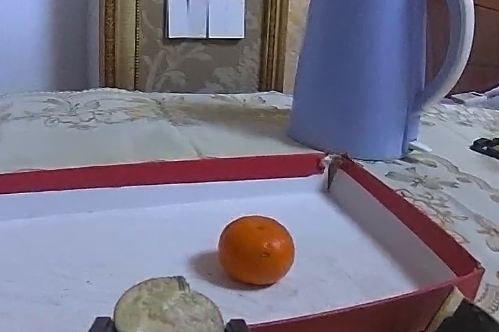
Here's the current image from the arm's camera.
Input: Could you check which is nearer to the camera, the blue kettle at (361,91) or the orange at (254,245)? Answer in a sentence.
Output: Of the blue kettle at (361,91) and the orange at (254,245), the shallower in depth is the orange.
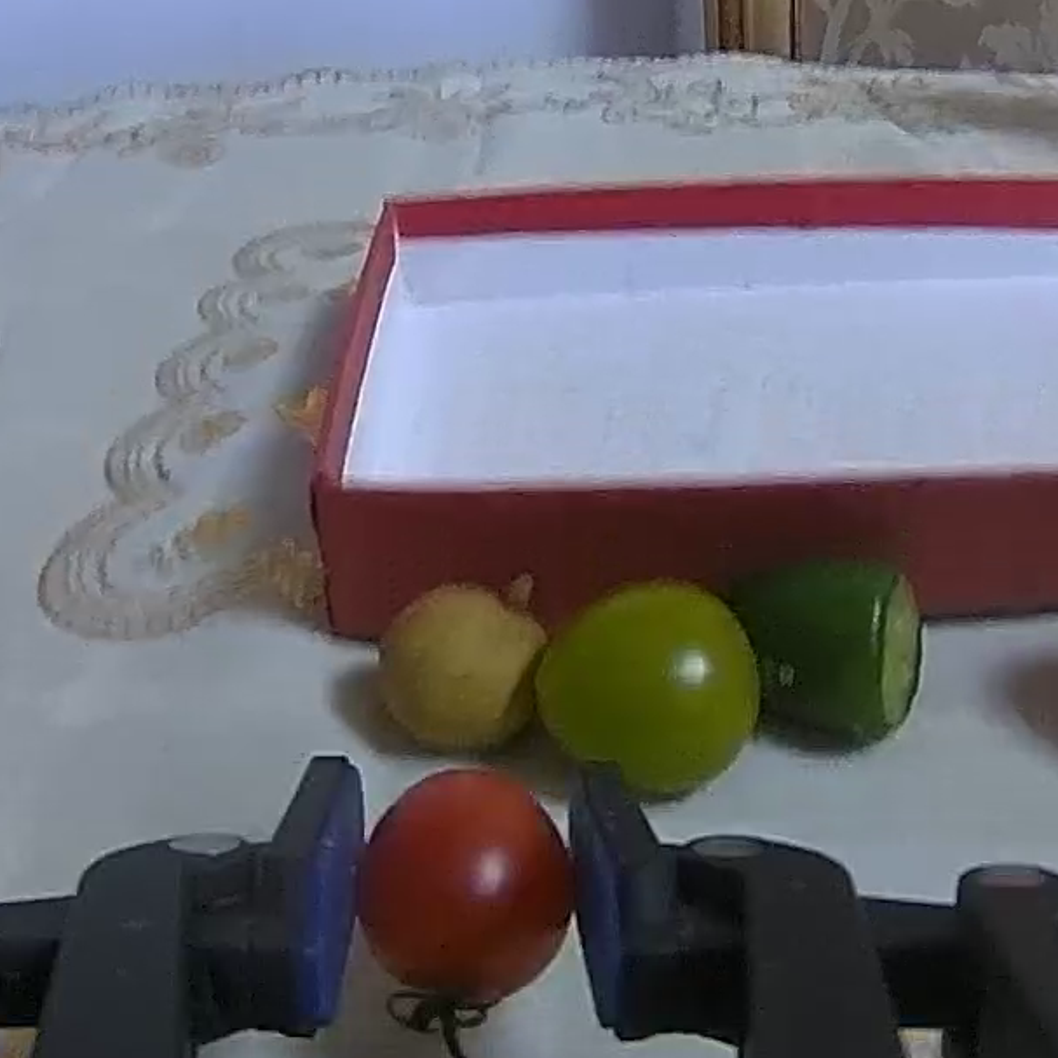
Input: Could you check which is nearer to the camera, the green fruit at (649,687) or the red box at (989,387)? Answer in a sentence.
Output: Of the green fruit at (649,687) and the red box at (989,387), the shallower in depth is the green fruit.
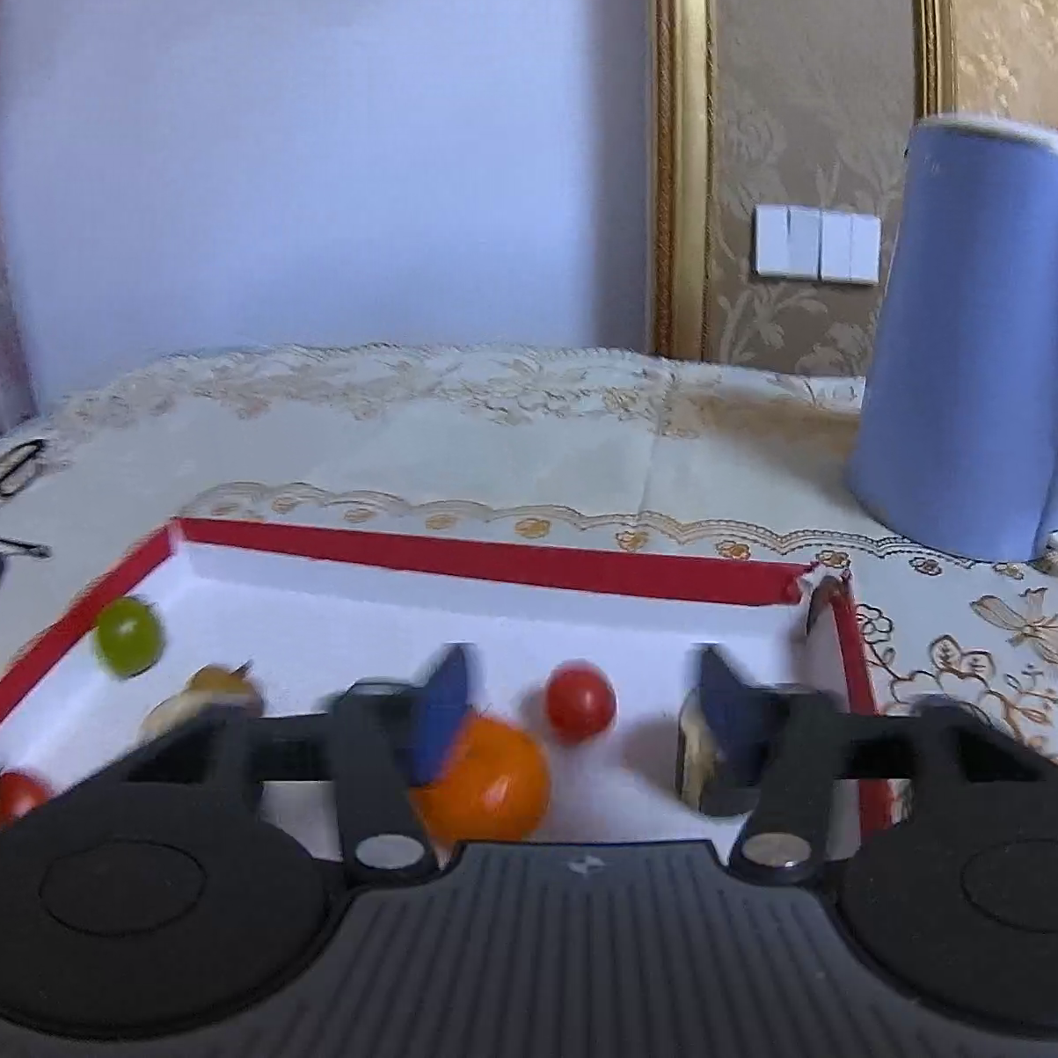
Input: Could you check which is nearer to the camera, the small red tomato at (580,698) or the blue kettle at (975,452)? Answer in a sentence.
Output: Of the small red tomato at (580,698) and the blue kettle at (975,452), the shallower in depth is the small red tomato.
